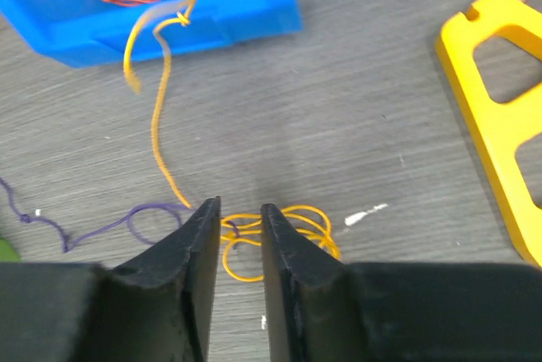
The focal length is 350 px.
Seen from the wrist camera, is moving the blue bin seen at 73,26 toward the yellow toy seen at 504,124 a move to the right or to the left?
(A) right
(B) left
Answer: A
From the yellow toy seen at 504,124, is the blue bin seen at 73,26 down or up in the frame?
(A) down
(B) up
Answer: B
